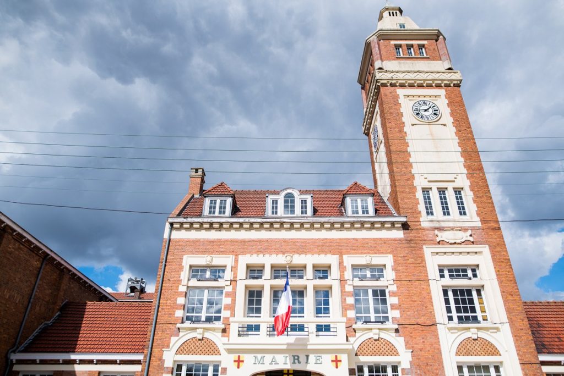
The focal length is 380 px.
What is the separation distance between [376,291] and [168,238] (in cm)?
1090

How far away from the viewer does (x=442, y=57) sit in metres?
26.7

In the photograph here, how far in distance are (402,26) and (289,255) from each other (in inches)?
841

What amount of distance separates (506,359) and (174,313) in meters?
15.0

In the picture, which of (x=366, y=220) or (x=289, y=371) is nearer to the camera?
(x=289, y=371)

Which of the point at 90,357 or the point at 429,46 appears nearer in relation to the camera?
the point at 90,357

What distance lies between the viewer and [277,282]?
722 inches

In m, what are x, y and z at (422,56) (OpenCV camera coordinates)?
(10.10, -9.51, 27.09)

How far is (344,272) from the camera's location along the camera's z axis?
1852 cm

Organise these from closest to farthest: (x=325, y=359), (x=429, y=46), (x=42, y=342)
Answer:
(x=325, y=359) < (x=42, y=342) < (x=429, y=46)

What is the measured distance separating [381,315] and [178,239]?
427 inches

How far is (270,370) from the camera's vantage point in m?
16.1

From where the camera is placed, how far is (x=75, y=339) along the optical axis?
61.6 ft

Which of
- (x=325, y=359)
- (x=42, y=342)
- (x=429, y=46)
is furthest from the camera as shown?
(x=429, y=46)

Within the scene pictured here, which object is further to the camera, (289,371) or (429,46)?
(429,46)

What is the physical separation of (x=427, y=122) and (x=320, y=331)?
1457 cm

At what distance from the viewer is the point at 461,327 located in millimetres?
16938

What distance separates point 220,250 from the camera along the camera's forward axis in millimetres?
19344

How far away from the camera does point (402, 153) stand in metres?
22.4

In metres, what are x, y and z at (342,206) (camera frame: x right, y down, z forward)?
(3.57, 1.12, 22.23)

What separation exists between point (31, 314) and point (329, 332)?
15.3 meters

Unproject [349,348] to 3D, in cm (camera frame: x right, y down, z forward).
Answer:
(283, 673, 1577)

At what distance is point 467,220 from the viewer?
65.6 ft
